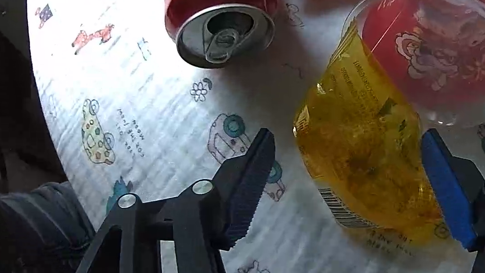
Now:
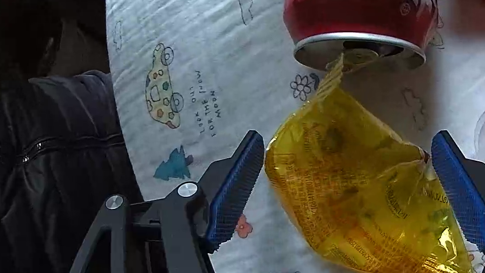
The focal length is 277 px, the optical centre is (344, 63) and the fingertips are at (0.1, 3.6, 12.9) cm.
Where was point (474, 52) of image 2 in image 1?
[333, 20]
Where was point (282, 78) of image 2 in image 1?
[183, 90]
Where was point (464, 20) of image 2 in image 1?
[317, 2]
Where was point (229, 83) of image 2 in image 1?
[145, 108]
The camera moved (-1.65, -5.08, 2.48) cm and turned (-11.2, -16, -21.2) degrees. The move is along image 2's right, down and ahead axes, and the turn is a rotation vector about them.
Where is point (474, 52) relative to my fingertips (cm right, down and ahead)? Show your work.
Same point in image 1: (333, 20)
Lens distortion: large, but it has little effect on this depth
Corrected for the turn = (333, 20) rotated by (11.2, 16, 21.2) degrees = (440, -26)
Shift in y = -26 - 52 = -78 px
Pixels from centre = -26 - 63 = -89 px
Depth = (focal length * move down - pixels from centre * move ahead) / shift = (277 * (-5.08) - (-89) * 2.48) / (-78) = (-1407.16 - (-220.72)) / (-78) = -1186.44 / (-78) = 15.2 cm
Right of the camera ~ 7.7 cm
Down from the camera ~ -0.7 cm
From the fingertips = (right, down, depth) - fingertips = (7.7, -0.7, 15.2) - (0.1, 3.6, 12.9) = (7.6, -4.3, 2.3) cm
Would the fingertips close on that exact spot? no
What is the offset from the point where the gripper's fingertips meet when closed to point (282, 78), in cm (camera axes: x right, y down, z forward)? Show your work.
Same point in image 1: (183, 90)
Lens distortion: large, but it has little effect on this depth
Corrected for the turn = (183, 90) rotated by (11.2, 16, 21.2) degrees = (281, -5)
Shift in y = -5 - 78 = -83 px
Pixels from centre = -5 - 63 = -68 px
Depth = (focal length * move down - pixels from centre * move ahead) / shift = (277 * (-5.08) - (-68) * 2.48) / (-83) = (-1407.16 - (-168.64)) / (-83) = -1238.52 / (-83) = 14.9 cm
Right of the camera = (x - centre x) * depth / focal length = (282 - 344) * 14.9 / 277 = -3.3 cm
Down from the camera = (y - centre y) * depth / focal length = (78 - 63) * 14.9 / 277 = 0.8 cm
From the fingertips = (right, down, depth) - fingertips = (-3.3, 0.8, 14.9) - (0.1, 3.6, 12.9) = (-3.4, -2.8, 2.0) cm
Would the fingertips close on that exact spot? no
